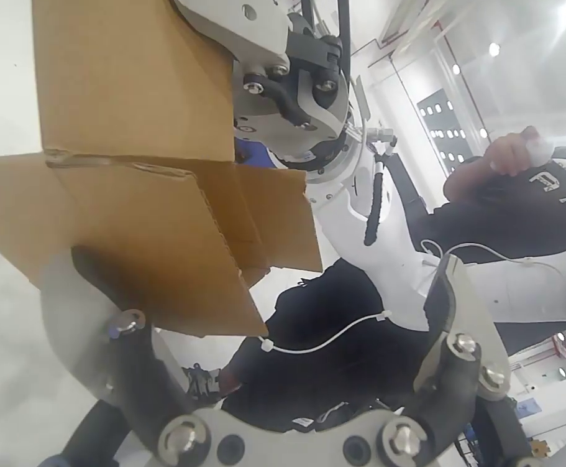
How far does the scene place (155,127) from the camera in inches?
3.74

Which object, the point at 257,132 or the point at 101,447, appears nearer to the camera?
the point at 101,447

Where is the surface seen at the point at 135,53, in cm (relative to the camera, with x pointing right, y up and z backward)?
(-4.2, 5.1, -8.6)

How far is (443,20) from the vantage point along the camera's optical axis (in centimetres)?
630.2

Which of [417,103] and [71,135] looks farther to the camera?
[417,103]

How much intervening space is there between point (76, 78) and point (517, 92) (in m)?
7.867

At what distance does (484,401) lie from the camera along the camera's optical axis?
0.074 metres

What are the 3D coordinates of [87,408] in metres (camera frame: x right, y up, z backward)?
(-0.157, -0.140, -0.231)

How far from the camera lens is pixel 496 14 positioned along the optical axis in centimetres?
521.2

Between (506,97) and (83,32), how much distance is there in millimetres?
8069

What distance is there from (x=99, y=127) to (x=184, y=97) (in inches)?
1.25

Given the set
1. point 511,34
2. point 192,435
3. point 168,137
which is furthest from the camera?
point 511,34

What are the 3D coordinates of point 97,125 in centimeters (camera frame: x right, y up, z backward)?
(-5.1, 2.9, -8.2)

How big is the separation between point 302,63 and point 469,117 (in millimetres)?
8422

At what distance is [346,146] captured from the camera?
0.226m

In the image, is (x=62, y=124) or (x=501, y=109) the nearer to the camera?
(x=62, y=124)

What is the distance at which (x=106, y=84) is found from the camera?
81mm

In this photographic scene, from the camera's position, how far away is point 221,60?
116 mm

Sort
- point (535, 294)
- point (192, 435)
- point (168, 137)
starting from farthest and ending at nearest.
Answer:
1. point (535, 294)
2. point (168, 137)
3. point (192, 435)

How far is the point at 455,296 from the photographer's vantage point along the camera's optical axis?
0.317 ft

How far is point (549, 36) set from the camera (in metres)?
4.586

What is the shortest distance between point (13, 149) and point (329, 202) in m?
0.316
